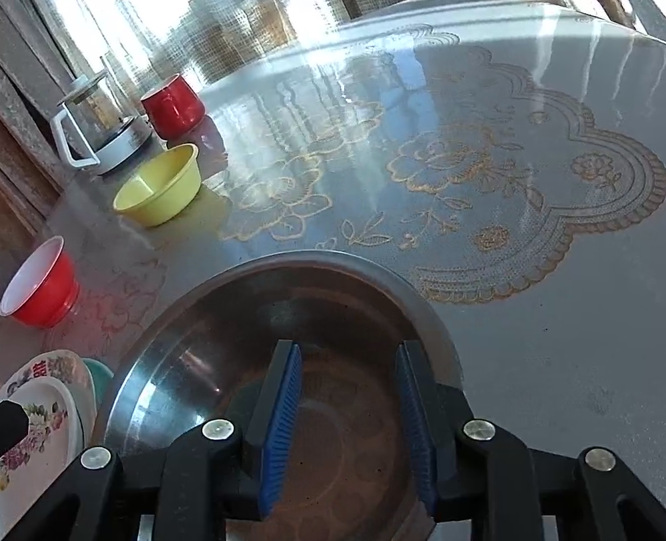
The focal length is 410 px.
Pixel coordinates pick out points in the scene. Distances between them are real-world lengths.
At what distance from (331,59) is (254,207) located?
14.10 inches

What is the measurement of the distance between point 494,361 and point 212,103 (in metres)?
0.661

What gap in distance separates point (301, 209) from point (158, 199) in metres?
0.157

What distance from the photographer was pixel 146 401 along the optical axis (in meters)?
0.183

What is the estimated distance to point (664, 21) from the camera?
25.74 inches

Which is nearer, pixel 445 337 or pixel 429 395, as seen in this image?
pixel 429 395

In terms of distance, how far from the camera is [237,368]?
0.690ft

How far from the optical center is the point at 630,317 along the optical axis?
6.36 inches

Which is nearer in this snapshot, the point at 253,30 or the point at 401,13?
the point at 401,13

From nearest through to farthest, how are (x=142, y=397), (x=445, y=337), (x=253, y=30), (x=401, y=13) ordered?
(x=445, y=337), (x=142, y=397), (x=401, y=13), (x=253, y=30)

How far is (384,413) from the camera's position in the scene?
0.183 m

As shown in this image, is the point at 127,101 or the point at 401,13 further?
the point at 127,101

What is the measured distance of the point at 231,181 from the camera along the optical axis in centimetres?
41.4

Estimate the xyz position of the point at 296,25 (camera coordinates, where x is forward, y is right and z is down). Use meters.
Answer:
(0.918, -0.099, -0.628)

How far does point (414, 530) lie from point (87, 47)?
4.134ft

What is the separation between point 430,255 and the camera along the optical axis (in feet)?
0.793

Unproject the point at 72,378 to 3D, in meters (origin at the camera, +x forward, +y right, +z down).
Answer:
(0.239, -0.183, 0.079)

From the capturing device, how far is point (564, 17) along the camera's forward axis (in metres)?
0.415

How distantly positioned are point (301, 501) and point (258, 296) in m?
0.103

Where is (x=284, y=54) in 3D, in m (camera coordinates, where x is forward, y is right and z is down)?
(0.725, -0.099, -0.424)

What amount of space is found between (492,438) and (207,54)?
1.150 meters

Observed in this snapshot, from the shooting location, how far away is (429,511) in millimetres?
69

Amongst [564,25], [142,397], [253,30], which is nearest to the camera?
[142,397]
